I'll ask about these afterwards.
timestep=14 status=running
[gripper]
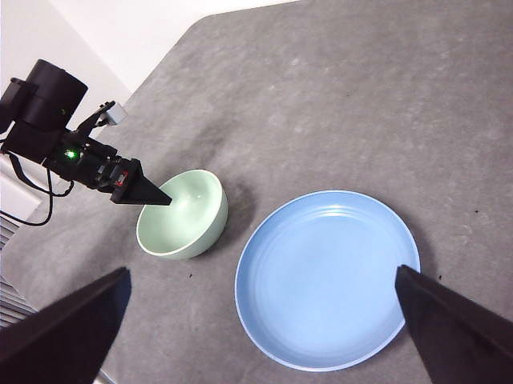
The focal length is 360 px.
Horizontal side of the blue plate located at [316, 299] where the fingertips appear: left
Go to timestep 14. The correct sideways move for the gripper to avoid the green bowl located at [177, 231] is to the right.
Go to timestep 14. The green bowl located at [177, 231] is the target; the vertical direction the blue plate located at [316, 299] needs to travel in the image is up.
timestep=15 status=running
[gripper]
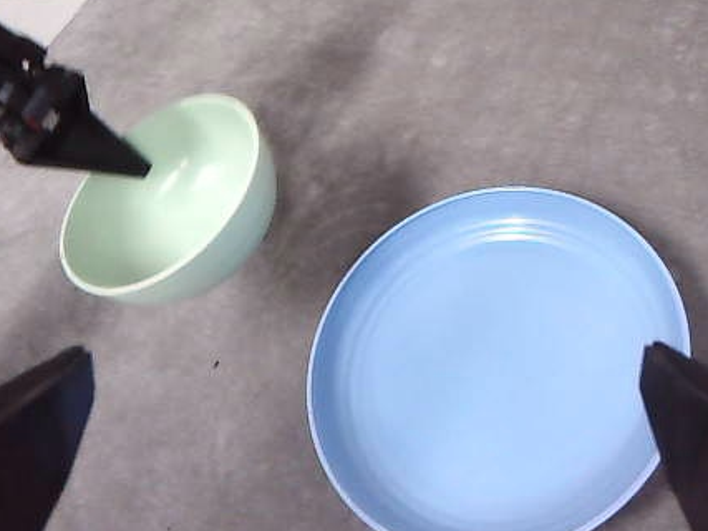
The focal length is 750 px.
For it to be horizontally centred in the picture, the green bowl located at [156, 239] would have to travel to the right.
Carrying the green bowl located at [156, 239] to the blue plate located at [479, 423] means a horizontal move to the right in the frame.
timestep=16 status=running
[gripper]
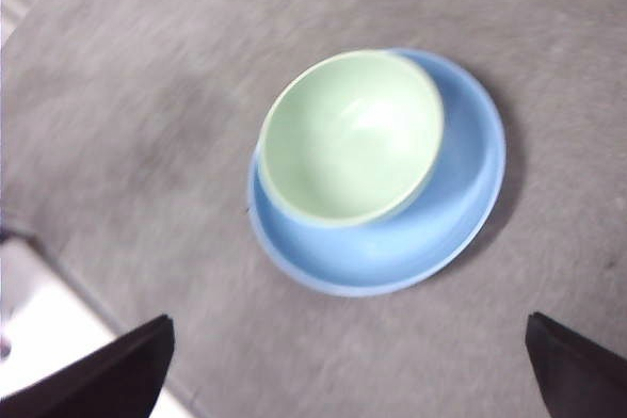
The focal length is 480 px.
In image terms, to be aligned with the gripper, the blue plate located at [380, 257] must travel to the left.
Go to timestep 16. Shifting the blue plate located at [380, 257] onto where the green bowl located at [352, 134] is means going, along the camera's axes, 2.0 cm to the left, 9.6 cm up and 3.6 cm forward.
